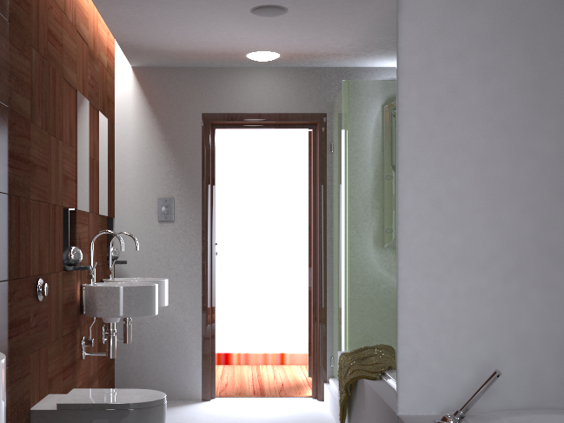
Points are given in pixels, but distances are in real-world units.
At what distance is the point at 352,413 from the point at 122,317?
3.02 ft

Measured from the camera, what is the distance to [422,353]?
2881 mm

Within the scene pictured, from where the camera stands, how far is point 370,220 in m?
2.87

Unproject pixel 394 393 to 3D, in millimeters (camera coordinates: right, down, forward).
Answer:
(416, 671, 2848)

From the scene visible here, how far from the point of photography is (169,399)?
280 cm

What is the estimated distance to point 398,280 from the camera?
2889mm

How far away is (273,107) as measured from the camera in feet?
9.41

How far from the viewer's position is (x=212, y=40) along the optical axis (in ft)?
9.40

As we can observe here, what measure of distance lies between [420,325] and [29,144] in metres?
1.59

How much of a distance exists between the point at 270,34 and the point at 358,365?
126 cm

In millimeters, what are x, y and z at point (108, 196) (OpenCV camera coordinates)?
(-642, -55, 2818)

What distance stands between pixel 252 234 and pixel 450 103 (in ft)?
2.90

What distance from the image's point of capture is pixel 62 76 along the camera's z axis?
111 inches

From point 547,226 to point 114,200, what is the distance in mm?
1610

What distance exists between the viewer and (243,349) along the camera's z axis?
9.26ft

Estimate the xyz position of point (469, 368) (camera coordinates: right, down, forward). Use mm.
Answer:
(697, 586, 2889)

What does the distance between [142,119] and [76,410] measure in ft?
3.62

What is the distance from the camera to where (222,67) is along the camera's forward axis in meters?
2.86
